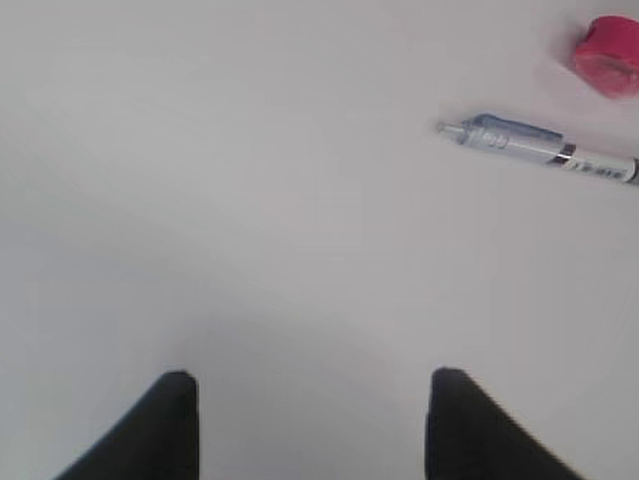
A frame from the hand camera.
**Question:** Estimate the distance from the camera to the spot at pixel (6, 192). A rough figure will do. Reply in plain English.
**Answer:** Depth: 27 cm.

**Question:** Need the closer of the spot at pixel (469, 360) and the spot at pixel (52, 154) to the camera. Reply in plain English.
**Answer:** The spot at pixel (52, 154) is nearer the lens.

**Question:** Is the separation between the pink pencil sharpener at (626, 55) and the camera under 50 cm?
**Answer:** yes

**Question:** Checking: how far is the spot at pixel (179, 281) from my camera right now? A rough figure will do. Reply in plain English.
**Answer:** The depth is 29 cm.

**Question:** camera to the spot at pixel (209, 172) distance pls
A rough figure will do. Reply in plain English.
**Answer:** It's 29 cm away.

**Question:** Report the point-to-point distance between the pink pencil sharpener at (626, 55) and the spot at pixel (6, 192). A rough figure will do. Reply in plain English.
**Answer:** roughly 26 cm

